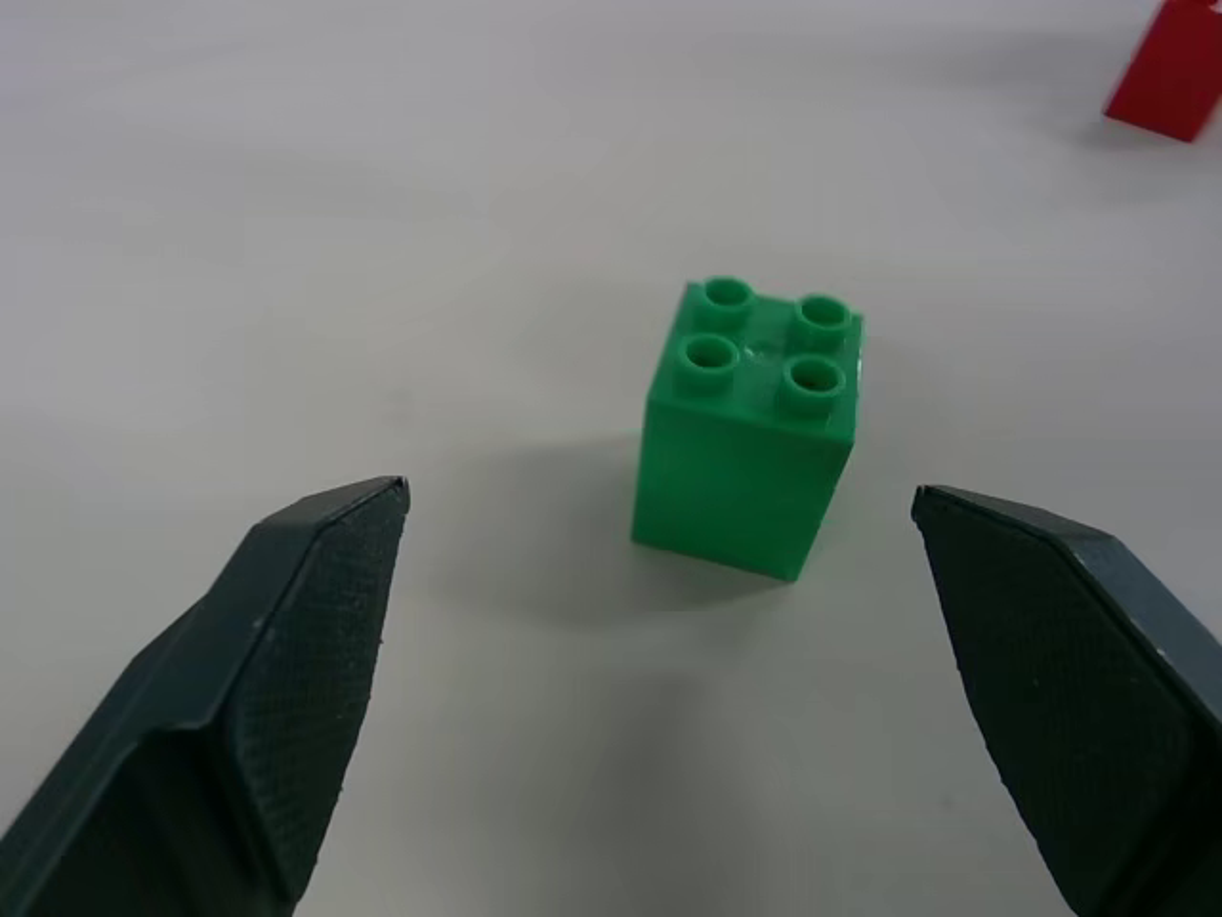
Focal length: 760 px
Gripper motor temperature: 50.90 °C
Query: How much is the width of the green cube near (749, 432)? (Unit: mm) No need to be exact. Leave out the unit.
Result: 30
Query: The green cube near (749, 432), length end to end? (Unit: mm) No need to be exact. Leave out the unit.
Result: 47
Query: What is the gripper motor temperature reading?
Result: The gripper motor temperature is 50.90 °C.
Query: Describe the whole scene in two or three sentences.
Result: A green plastic building block with four studs on top stands on a smooth, pale surface. Two dark gripper fingers reach in from the lower left and lower right, open on either side of it. Part of a red block is visible in the top right corner.
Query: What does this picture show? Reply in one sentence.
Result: A green toy building block stands on a pale surface between two dark gripper fingers, with part of a red block in the top right corner.
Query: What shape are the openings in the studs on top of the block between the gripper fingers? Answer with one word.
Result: Round
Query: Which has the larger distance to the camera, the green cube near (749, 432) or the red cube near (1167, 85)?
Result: red cube
